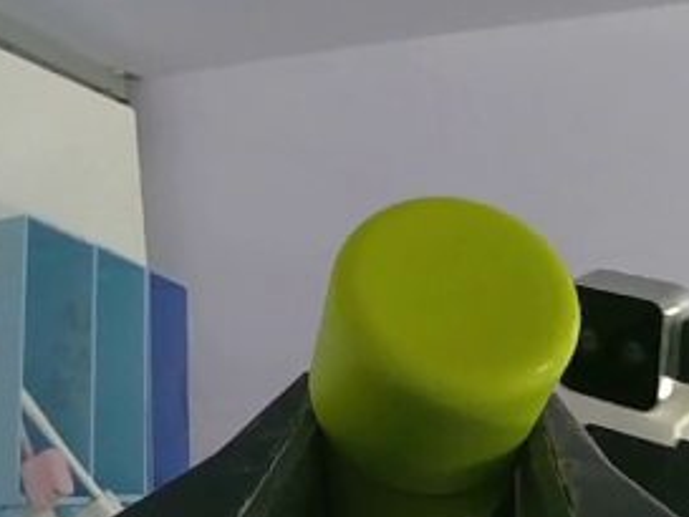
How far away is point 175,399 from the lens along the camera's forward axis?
790 mm

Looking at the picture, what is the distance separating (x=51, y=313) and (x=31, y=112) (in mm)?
173

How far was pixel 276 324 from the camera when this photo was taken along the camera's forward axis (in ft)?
2.999

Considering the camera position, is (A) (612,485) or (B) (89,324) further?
(B) (89,324)

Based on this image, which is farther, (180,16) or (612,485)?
(180,16)

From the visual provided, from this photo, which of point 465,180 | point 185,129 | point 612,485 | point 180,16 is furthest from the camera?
point 185,129

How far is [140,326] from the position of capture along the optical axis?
2.389ft

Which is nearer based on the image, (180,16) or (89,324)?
(89,324)

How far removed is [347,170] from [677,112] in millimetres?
298

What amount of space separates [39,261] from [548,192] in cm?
43.1

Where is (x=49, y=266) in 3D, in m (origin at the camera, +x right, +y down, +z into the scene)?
(-0.188, 0.005, 0.665)

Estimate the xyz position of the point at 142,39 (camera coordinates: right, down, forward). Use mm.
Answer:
(-166, -183, 857)

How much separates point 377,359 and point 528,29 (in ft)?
2.683

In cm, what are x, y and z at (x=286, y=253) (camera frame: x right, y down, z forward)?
(-5.1, -0.4, 91.7)

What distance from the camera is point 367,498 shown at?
0.123m

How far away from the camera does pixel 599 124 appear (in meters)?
0.858

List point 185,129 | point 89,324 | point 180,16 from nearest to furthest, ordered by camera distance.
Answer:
point 89,324
point 180,16
point 185,129

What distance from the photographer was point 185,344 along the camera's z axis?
80.3cm

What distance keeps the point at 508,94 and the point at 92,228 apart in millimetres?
370

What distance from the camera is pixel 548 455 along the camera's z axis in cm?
10.6

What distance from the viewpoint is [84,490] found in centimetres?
61.2

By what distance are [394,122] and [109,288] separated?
0.308 meters

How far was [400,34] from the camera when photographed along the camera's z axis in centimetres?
88.9
